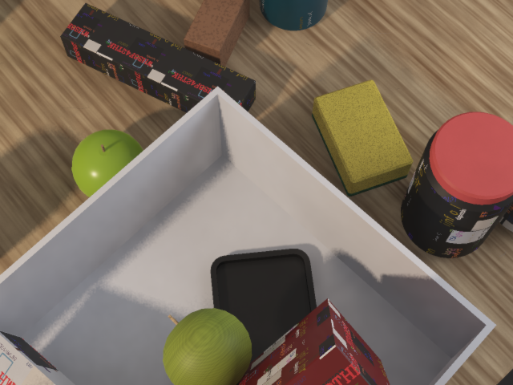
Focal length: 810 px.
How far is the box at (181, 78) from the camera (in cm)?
81.8
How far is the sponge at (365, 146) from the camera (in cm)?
79.4
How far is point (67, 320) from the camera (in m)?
0.735
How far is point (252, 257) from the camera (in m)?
0.749
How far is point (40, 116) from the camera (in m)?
0.822
